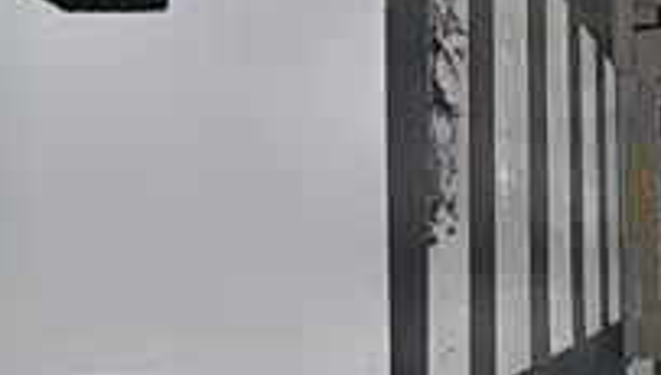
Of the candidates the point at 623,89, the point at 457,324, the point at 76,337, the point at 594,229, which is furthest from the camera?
the point at 623,89

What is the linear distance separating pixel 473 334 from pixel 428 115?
0.95 metres

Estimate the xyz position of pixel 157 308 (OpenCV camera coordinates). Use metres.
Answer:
(-0.095, 0.068, 0.413)

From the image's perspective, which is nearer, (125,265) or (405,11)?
(125,265)

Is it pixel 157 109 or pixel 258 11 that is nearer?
pixel 157 109

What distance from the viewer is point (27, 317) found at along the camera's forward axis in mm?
347

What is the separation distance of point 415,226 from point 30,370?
2137 mm

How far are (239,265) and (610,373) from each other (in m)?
5.67

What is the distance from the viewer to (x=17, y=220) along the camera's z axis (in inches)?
13.59

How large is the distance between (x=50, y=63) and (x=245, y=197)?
157 mm

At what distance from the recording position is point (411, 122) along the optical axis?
8.041ft

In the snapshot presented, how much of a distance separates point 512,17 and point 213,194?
3319 millimetres

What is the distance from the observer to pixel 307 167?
0.54 m

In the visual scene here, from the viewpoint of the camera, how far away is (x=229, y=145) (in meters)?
0.47

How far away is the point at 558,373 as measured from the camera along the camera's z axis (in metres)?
4.02

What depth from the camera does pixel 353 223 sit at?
594 millimetres

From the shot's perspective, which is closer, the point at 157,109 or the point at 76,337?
the point at 76,337

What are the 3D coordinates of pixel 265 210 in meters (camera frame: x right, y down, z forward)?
(-0.043, 0.016, 0.498)

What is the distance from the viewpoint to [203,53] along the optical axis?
1.488 feet

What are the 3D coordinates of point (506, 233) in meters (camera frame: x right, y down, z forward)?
(0.838, 0.217, 3.280)

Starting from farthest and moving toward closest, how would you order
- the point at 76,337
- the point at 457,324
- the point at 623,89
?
the point at 623,89 → the point at 457,324 → the point at 76,337

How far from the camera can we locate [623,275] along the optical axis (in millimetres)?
6102

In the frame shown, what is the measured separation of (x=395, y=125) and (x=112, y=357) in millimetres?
1999
